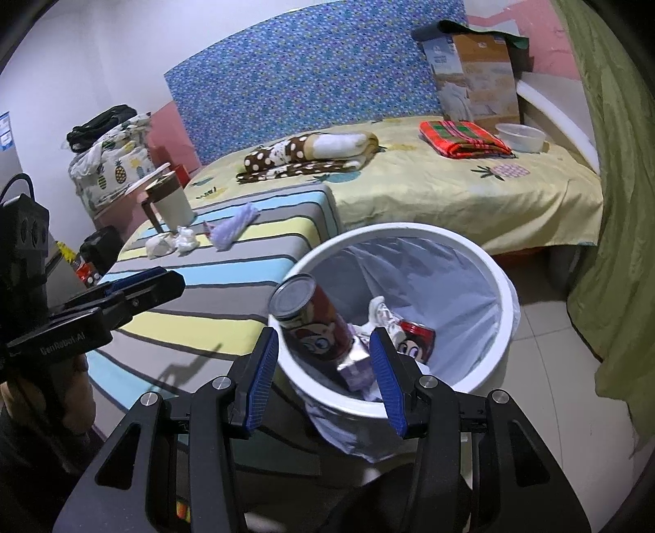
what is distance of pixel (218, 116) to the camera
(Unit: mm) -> 1327
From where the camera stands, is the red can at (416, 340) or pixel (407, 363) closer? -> pixel (407, 363)
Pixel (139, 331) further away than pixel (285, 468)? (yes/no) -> yes
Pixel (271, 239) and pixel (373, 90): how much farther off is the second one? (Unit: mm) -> 755
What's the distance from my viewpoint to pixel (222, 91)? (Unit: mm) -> 1207
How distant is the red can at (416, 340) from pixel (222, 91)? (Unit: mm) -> 1703
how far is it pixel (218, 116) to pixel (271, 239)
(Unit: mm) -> 1480
